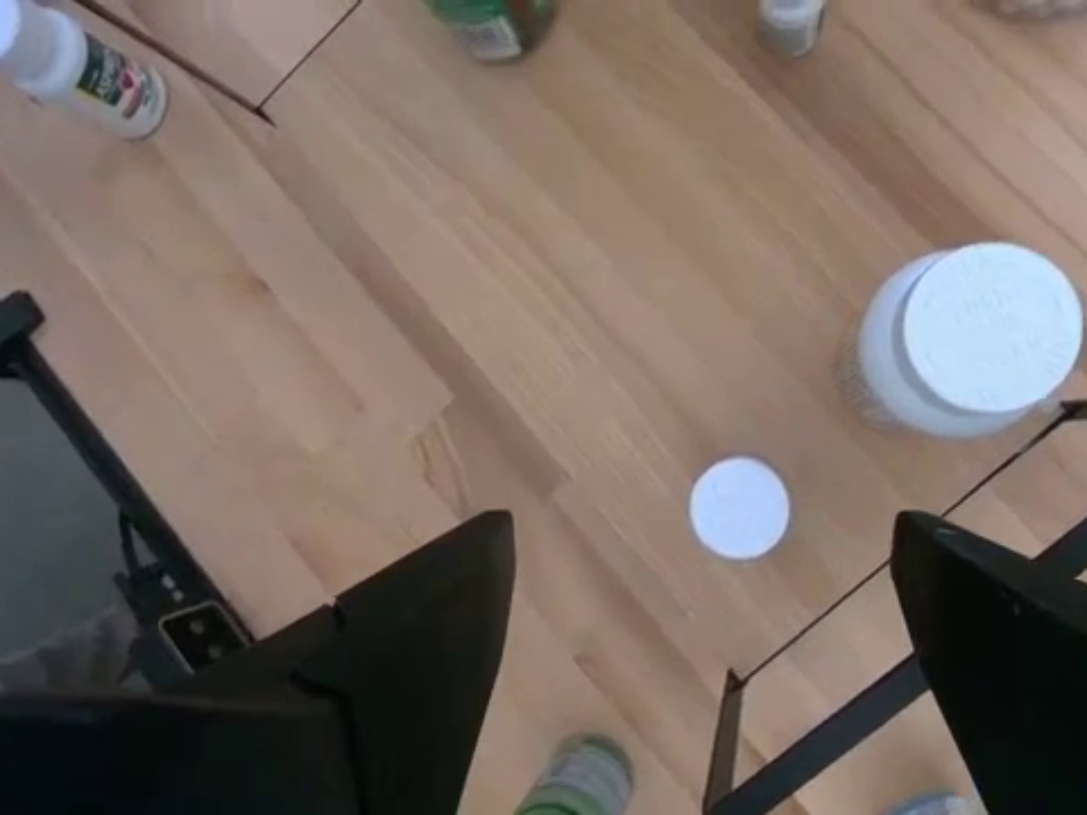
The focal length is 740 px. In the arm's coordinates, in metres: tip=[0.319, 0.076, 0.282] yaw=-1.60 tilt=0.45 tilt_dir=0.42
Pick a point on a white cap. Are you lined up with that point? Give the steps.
White cap: at (741, 496)
Where the gripper would land: (766, 483)
Error right in the picture ≈ -0.010 m
Error up in the picture ≈ -0.005 m
Picture right, in the arm's axes = (cos(yaw), sin(yaw)) = (cos(-1.60), sin(-1.60)) = (-0.029, -1.000)
Picture up, in the arm's axes = (-sin(yaw), cos(yaw)) = (1.000, -0.029)
Move = error right × picture right + error up × picture up = -0.010 × (-0.029, -1.000) + (-0.005) × (1.000, -0.029) = (-0.005, 0.010) m
New position = tip + move = (0.319, 0.076) + (-0.005, 0.010) = (0.314, 0.086) m
Length of the move = √((-0.005)² + 0.010²) = 0.011 m
Lined up (within 0.02 m)? 0.011 < 0.02, so yes
